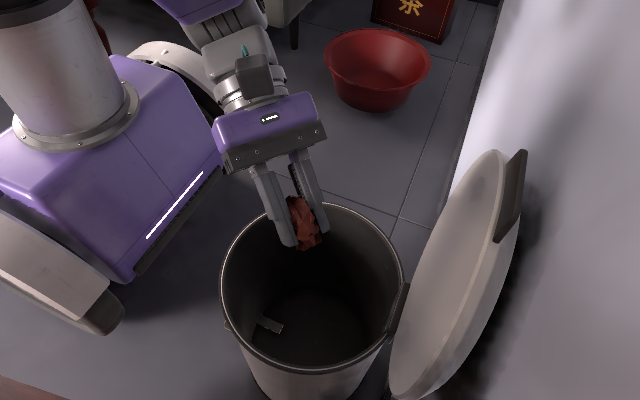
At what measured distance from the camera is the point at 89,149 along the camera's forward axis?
59.2 centimetres

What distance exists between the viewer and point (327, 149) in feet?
3.690

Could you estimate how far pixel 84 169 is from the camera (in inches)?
22.90

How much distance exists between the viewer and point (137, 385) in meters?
0.721

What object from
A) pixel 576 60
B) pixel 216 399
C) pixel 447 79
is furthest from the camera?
pixel 447 79

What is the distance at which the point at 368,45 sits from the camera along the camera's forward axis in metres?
1.319

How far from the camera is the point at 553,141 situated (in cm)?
30.2

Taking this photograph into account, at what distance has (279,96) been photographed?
338mm

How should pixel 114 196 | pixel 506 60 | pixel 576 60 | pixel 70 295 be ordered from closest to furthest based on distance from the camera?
pixel 576 60, pixel 70 295, pixel 114 196, pixel 506 60

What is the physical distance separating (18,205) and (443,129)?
42.92 inches

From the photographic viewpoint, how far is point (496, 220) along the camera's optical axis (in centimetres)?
25.5

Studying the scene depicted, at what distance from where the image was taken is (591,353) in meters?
0.157

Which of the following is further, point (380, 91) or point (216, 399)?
point (380, 91)

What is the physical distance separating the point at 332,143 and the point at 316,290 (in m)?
0.493

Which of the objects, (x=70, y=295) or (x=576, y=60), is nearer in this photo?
(x=576, y=60)

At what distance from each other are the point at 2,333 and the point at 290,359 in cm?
60.1

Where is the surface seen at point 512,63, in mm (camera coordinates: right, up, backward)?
(354, 251, -684)

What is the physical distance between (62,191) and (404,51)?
1.116 metres

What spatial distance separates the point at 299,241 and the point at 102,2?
5.859ft

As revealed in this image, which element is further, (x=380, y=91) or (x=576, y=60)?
(x=380, y=91)

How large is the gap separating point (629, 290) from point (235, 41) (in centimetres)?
32.5

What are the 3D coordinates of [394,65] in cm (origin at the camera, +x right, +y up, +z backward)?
(26.7, 48.2, -133.3)

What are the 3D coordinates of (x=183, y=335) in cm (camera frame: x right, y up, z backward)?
(-28.6, -28.4, -78.0)
